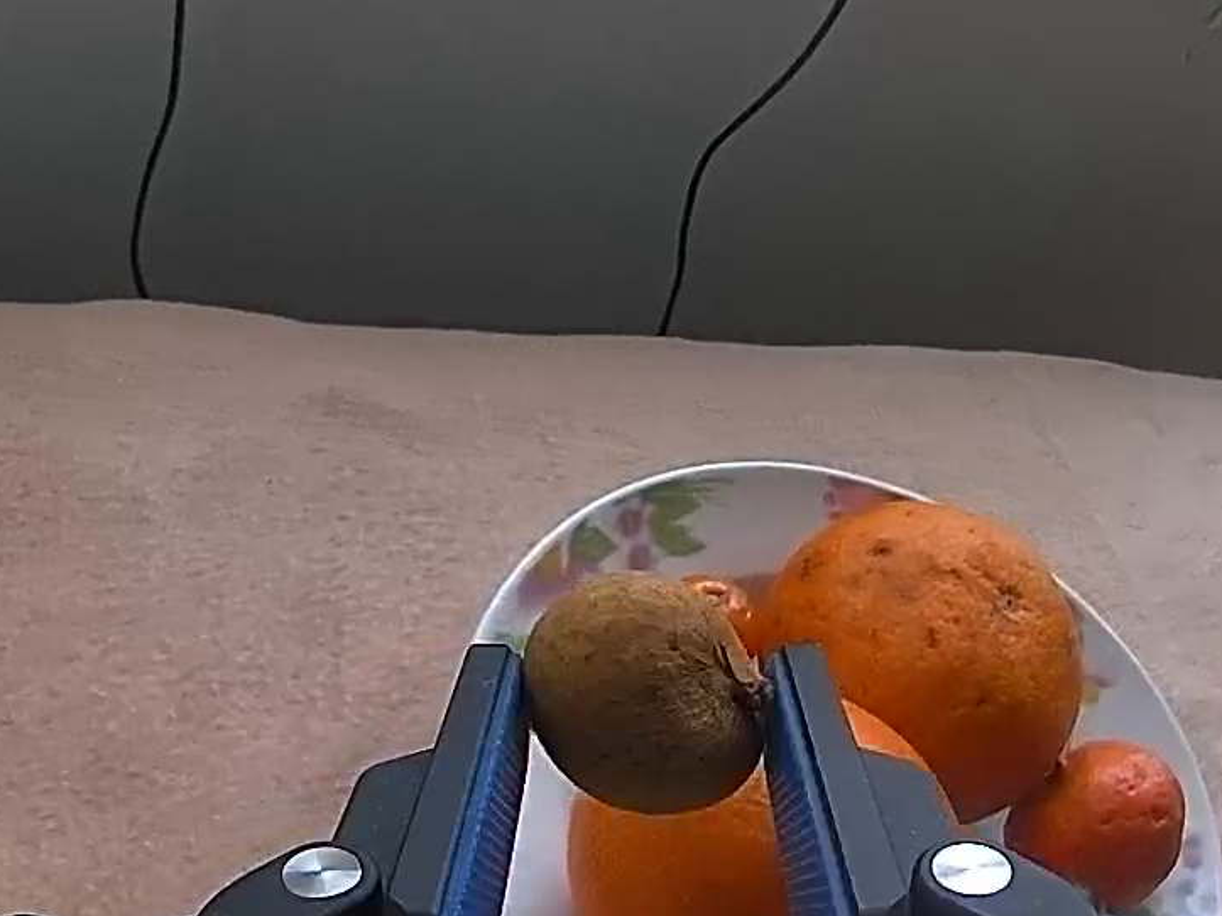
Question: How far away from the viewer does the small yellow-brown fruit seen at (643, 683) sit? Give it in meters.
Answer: ~0.111 m.

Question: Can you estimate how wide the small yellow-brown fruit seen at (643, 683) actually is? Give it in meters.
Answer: ~0.026 m.

